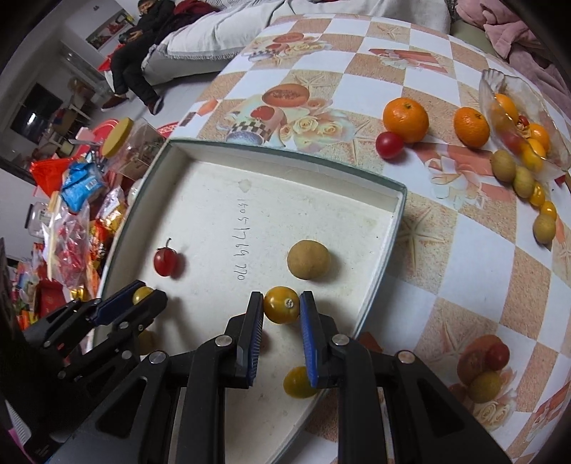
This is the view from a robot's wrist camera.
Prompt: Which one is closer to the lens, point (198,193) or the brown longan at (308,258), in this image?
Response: The brown longan at (308,258)

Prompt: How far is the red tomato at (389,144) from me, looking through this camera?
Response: 133 mm

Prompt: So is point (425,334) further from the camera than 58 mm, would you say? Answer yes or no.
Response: Yes

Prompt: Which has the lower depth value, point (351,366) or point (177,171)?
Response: Point (351,366)

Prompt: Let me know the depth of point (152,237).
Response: 196 mm

